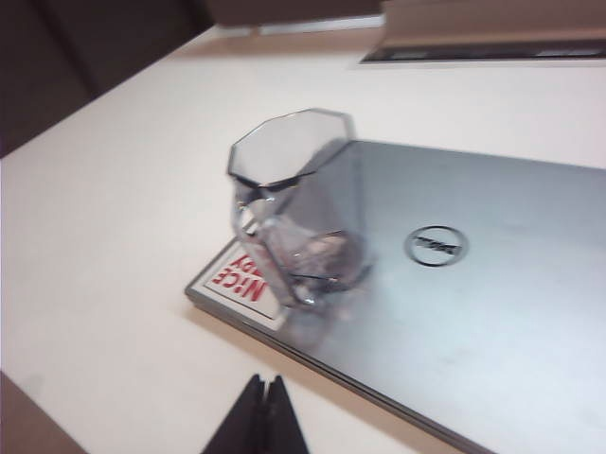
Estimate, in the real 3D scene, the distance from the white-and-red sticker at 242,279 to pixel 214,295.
0.024 m
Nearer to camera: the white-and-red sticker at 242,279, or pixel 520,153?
the white-and-red sticker at 242,279
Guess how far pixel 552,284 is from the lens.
0.257 m
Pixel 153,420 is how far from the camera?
0.283 m
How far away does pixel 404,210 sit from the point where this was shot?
0.339 m
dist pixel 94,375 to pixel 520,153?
0.396 m
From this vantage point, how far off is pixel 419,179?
0.364 m
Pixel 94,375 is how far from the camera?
0.325 m
